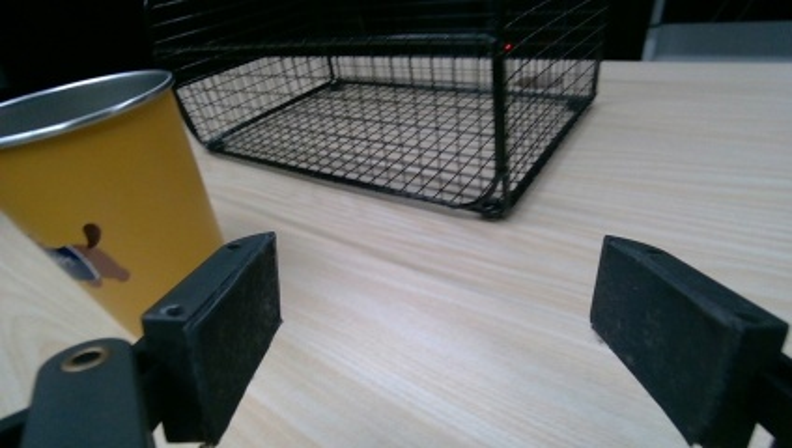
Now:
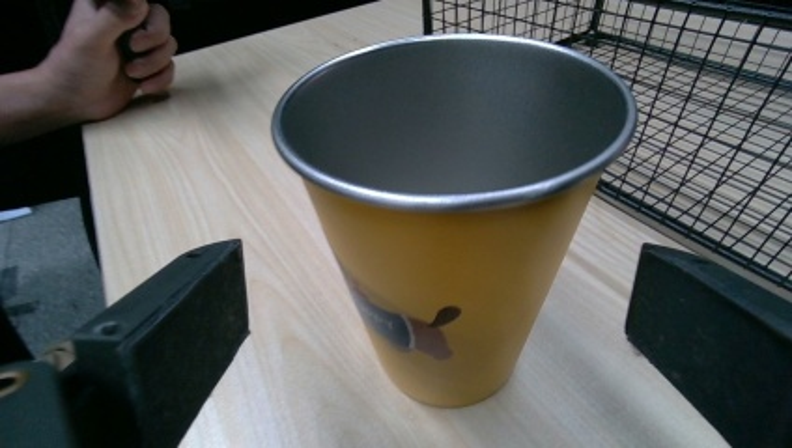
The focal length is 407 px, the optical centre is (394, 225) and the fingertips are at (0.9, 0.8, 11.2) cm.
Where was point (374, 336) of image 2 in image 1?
[84, 289]
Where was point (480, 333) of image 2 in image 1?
[134, 246]
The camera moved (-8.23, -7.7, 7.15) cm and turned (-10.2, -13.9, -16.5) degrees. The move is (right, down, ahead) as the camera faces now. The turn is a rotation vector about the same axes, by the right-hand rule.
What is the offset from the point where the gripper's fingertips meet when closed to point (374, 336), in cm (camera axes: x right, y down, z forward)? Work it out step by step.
Match in image 1: (84, 289)
Lens distortion: small
With the camera's turn undone = (84, 289) rotated by (10.2, 13.9, 16.5) degrees = (221, 147)
Disparity in y = 147 - 336 = -189 px
Pixels from centre = 147 - 225 = -78 px
Depth = (focal length × move down - pixels from centre × move ahead) / disparity = (407 × (-7.7) - (-78) × 7.15) / (-189) = (-3133.9 - (-557.7)) / (-189) = -2576.2 / (-189) = 13.6 cm
Right of the camera = (x - centre x) × depth / focal length = (374 - 394) × 13.6 / 407 = -0.7 cm
Down from the camera = (y - centre y) × depth / focal length = (336 - 225) × 13.6 / 407 = 3.7 cm
From the fingertips = (right, down, depth) - fingertips = (-0.7, 3.7, 13.6) - (0.9, 0.8, 11.2) = (-1.6, 2.9, 2.4) cm
Would closing now pinch that exact spot? no
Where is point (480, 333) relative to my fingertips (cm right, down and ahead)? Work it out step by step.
Match in image 1: (134, 246)
Lens distortion: small
With the camera's turn undone = (134, 246) rotated by (10.2, 13.9, 16.5) degrees = (266, 121)
Disparity in x = 266 - 480 = -214 px
Pixels from centre = 266 - 394 = -128 px
Depth = (focal length × move right - pixels from centre × move ahead) / disparity = (407 × (-8.23) - (-128) × 7.15) / (-214) = (-3349.61 - (-915.2)) / (-214) = -2434.41 / (-214) = 11.4 cm
Right of the camera = (x - centre x) × depth / focal length = (480 - 394) × 11.4 / 407 = 2.4 cm
Down from the camera = (y - centre y) × depth / focal length = (333 - 225) × 11.4 / 407 = 3.0 cm
From the fingertips = (right, down, depth) - fingertips = (2.4, 3.0, 11.4) - (0.9, 0.8, 11.2) = (1.5, 2.2, 0.2) cm
Would closing now pinch that exact spot? no
